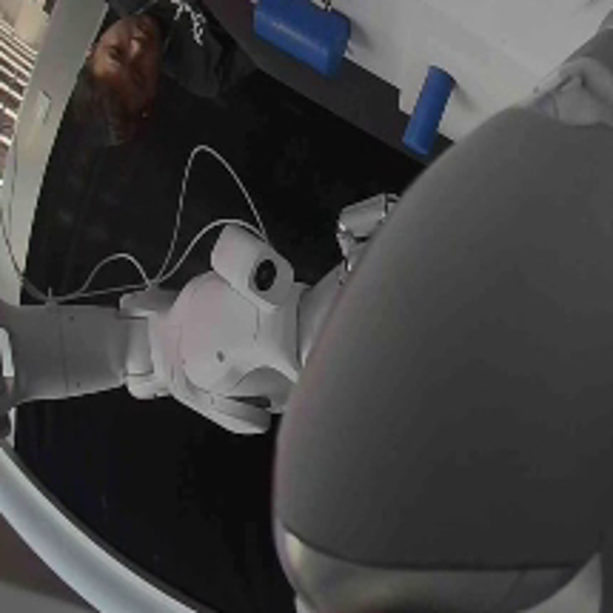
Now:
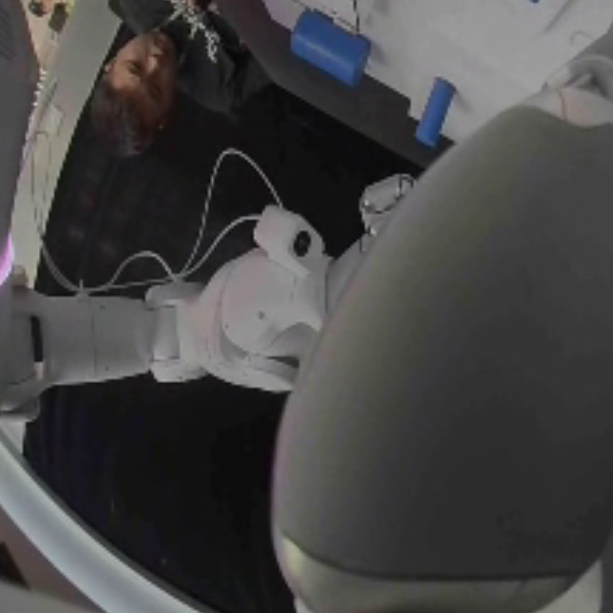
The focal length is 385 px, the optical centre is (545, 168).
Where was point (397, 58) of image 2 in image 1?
[383, 41]
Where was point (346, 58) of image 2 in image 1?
[319, 40]
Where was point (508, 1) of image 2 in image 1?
out of view
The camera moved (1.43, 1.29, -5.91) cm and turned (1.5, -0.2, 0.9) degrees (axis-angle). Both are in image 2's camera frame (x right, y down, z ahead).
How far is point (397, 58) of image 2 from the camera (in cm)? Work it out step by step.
Same point in image 1: (383, 41)
Lens distortion: too large to triangulate
Depth by eye ≈ 29.4 cm
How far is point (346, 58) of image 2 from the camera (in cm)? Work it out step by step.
Same point in image 1: (319, 40)
Lens distortion: too large to triangulate
Depth by eye ≈ 26.9 cm
